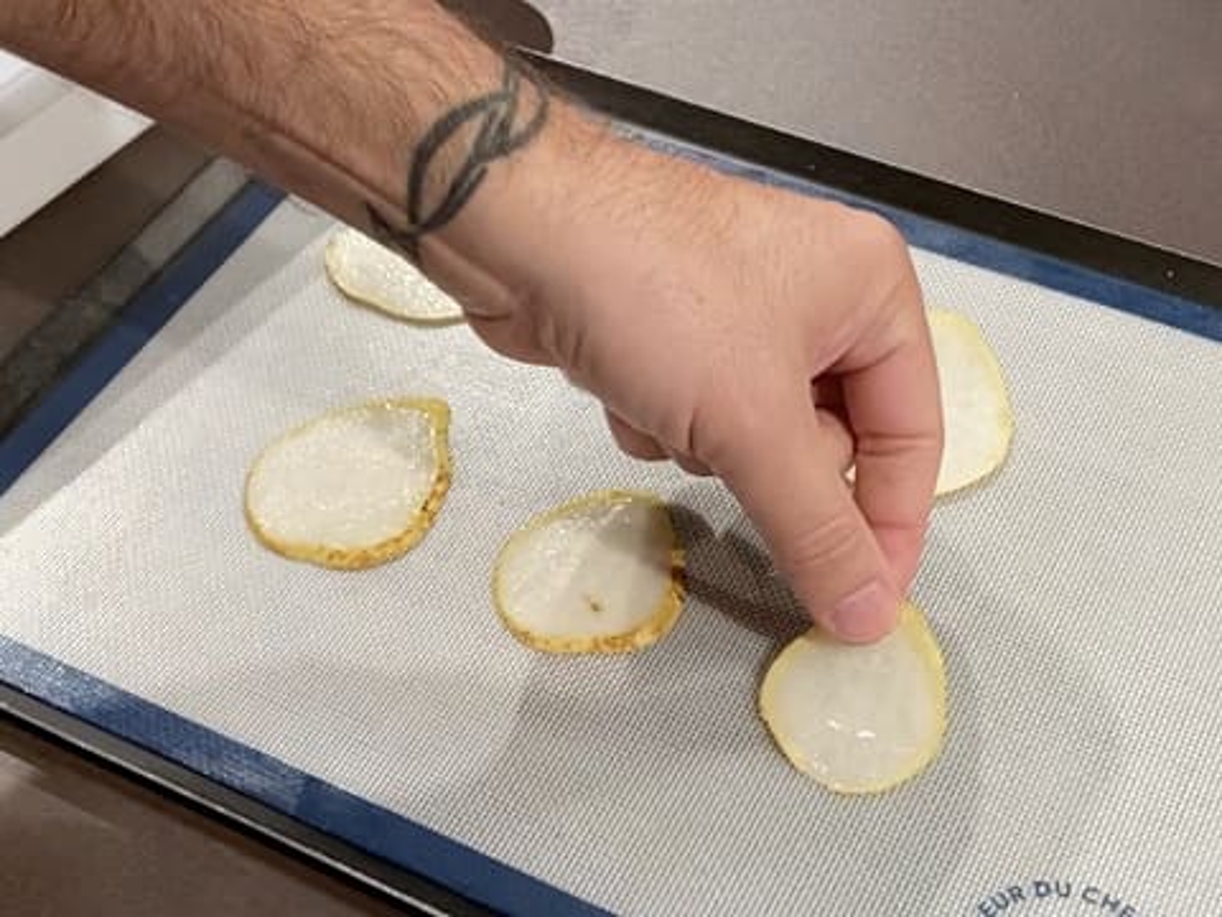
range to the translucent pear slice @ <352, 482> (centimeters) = 76.5
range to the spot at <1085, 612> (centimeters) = 71.5
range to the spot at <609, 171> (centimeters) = 60.0
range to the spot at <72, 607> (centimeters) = 74.7
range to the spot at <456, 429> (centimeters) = 78.3
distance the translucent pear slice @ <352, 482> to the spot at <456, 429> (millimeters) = 41
